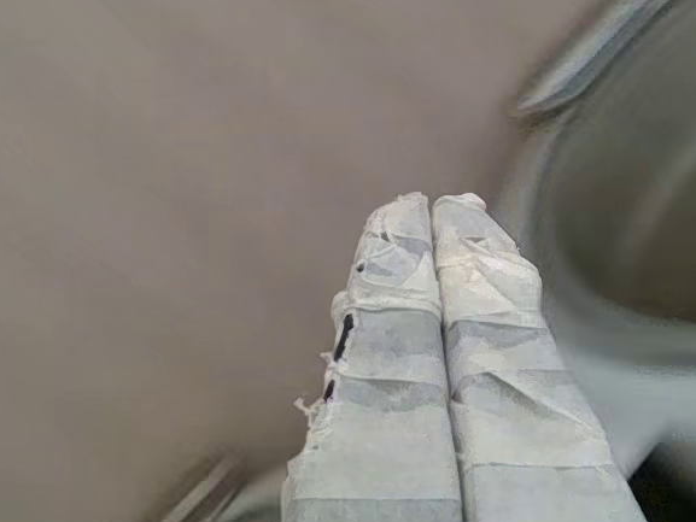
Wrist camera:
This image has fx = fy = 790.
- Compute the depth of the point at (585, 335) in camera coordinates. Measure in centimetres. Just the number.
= 33.3
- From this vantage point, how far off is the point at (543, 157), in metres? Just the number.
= 0.471
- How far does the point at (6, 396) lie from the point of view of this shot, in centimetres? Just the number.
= 49.8
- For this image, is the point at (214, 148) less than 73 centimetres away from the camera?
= Yes
